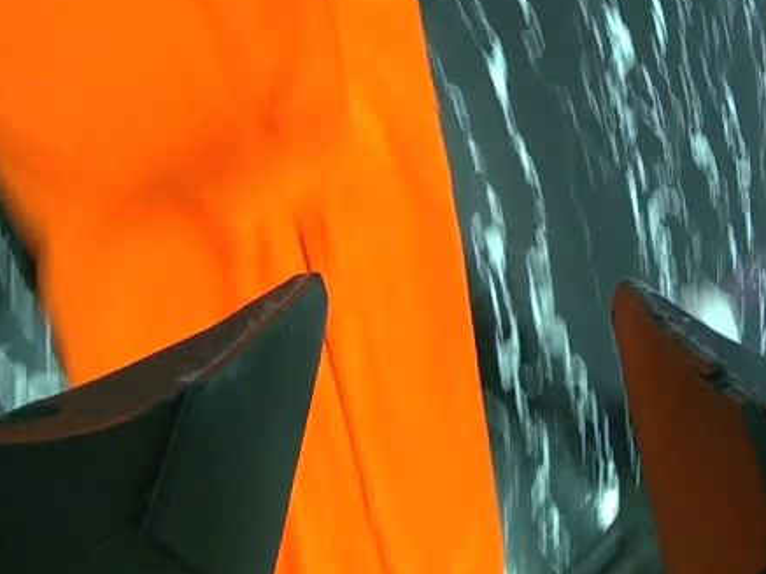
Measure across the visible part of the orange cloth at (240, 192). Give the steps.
True size ≈ 20.4 cm
Opposite edges: (19, 224), (446, 164)
Size in pixels = √((446 - 19)² + (224 - 164)²) = 431 px
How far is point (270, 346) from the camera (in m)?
0.11
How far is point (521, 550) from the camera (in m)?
0.47
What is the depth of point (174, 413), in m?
0.08
